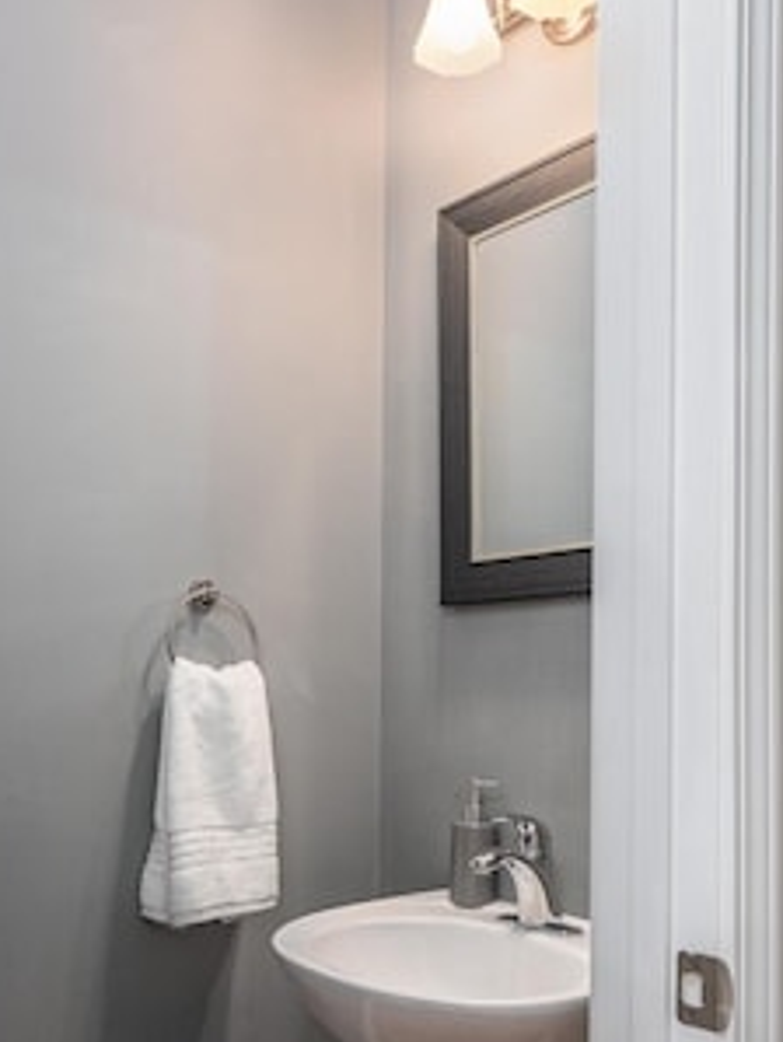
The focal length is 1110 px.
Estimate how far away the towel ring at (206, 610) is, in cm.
175.1
